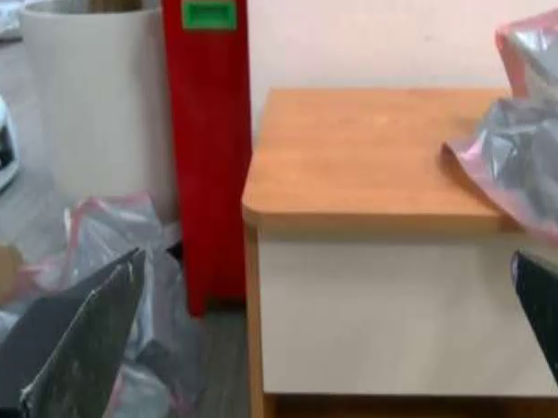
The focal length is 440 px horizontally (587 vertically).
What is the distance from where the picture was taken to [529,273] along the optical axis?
0.114 metres

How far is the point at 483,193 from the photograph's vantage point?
0.379 metres

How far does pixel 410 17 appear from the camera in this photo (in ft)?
2.108

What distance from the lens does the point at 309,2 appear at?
2.111 feet

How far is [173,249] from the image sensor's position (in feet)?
3.431

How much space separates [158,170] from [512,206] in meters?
0.797

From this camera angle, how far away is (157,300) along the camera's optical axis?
30.41 inches

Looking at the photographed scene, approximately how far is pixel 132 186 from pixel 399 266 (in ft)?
2.424

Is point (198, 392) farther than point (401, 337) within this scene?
Yes

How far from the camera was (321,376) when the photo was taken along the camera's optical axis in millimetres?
437

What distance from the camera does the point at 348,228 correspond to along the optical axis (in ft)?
1.196

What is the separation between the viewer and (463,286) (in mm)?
391

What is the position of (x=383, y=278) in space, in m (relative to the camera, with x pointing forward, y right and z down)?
(0.393, 0.093, 0.047)

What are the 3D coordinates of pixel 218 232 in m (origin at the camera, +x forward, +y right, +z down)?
(0.933, -0.128, 0.038)

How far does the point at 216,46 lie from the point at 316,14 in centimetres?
23.3

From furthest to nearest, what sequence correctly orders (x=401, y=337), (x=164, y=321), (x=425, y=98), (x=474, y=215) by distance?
(x=164, y=321), (x=425, y=98), (x=401, y=337), (x=474, y=215)

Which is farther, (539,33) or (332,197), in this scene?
(539,33)

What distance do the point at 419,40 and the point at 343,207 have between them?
14.48 inches

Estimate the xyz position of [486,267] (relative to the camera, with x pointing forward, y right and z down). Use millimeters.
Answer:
(382, 182, 38)

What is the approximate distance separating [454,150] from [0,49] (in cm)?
351.4

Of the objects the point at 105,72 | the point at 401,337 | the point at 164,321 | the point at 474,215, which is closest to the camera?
the point at 474,215

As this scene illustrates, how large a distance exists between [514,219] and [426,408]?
1.434 feet

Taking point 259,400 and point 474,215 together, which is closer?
point 474,215
